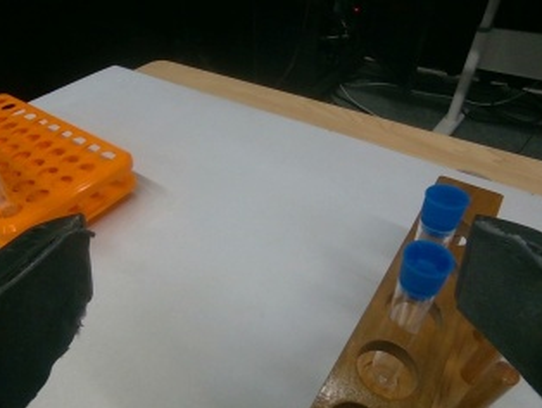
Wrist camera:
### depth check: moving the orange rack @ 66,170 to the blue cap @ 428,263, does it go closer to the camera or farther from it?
Closer.

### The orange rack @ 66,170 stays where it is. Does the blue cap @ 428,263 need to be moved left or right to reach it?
Left.

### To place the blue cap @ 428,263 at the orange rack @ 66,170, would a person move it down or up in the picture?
Up.

